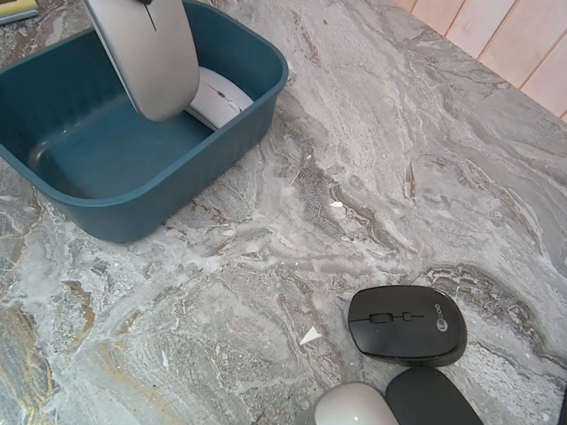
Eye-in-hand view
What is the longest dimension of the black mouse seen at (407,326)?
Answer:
9.0 centimeters
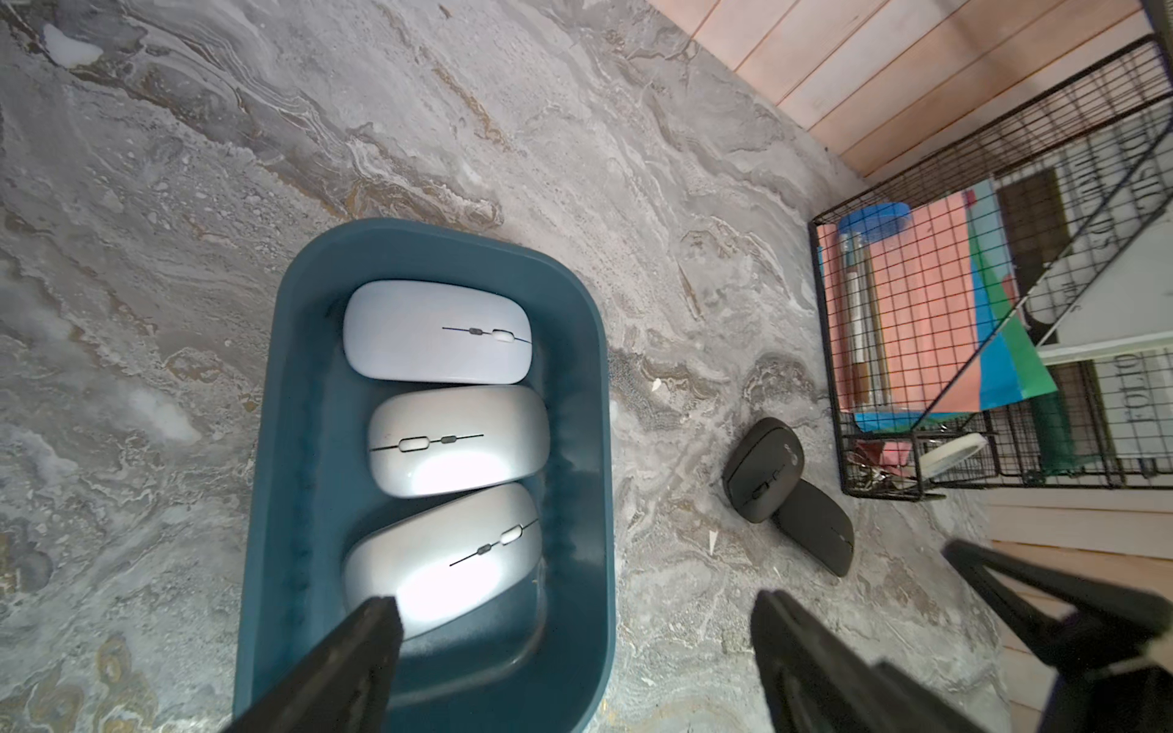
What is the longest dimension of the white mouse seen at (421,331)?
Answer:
10.9 centimeters
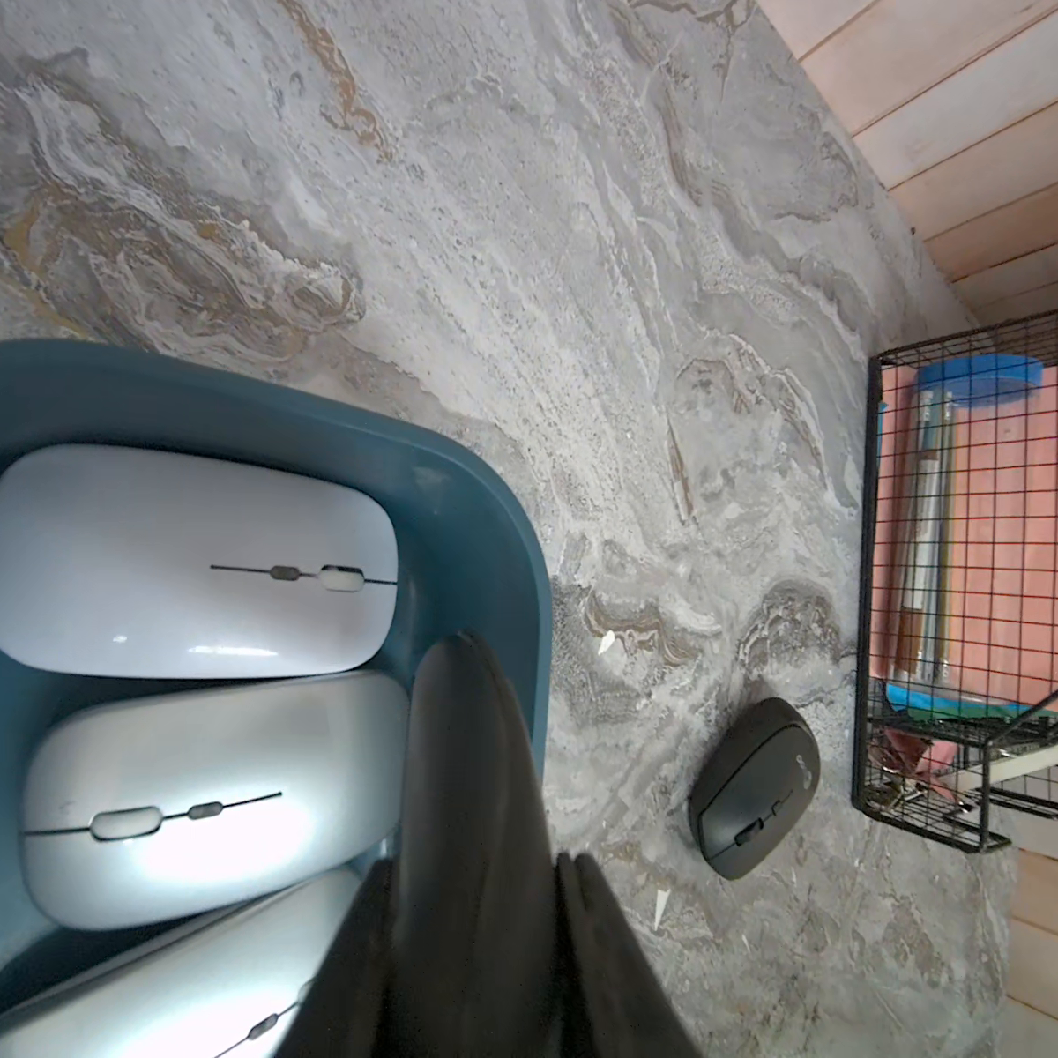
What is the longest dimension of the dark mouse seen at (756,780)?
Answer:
8.6 centimeters
